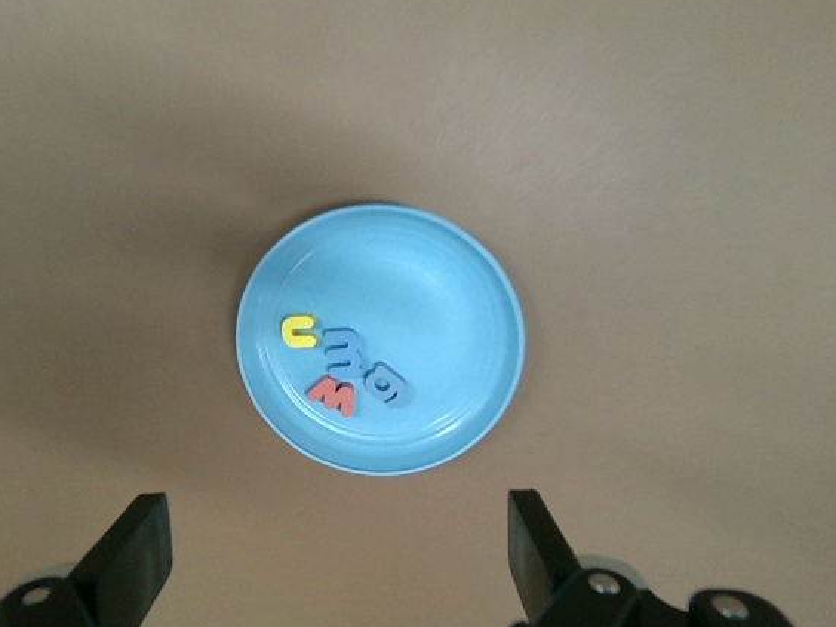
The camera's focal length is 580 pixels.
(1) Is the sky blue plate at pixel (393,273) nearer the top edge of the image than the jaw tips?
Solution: yes
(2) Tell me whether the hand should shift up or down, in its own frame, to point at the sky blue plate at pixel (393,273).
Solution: up
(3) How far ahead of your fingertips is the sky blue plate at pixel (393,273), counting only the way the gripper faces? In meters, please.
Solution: 0.241 m
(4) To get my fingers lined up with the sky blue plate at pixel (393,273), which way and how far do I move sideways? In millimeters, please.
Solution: right: 24 mm
